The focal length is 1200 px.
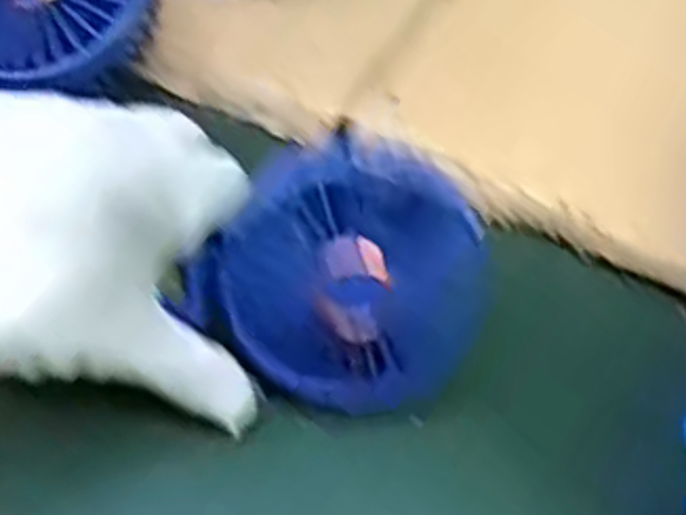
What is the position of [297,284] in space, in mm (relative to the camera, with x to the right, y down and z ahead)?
(-15, 9, 393)

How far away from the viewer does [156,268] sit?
1.233 ft

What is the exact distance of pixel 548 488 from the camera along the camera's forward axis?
45.0 cm

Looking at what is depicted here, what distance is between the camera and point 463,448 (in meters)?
0.448

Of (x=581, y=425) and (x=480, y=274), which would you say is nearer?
(x=480, y=274)

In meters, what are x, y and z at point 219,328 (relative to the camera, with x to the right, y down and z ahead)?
(-0.042, 0.024, 0.409)

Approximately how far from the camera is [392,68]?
51.9 cm

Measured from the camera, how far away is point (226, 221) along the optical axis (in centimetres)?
39.0

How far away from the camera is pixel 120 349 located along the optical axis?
0.378 m

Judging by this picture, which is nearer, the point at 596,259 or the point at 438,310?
the point at 438,310

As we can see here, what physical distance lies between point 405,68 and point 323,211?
0.521 ft

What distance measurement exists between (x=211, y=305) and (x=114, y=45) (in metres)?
0.138

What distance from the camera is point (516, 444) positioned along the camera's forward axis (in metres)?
0.447

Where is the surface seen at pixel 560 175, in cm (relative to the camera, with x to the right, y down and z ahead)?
(9.3, -3.5, 51.1)

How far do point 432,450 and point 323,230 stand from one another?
0.365 ft

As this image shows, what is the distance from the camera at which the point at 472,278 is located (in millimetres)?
398

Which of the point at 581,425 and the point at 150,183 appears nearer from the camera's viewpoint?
the point at 150,183

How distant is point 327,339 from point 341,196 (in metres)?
0.051

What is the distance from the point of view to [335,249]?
38.9 centimetres

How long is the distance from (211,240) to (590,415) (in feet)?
0.523

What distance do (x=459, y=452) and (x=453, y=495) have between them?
0.018m
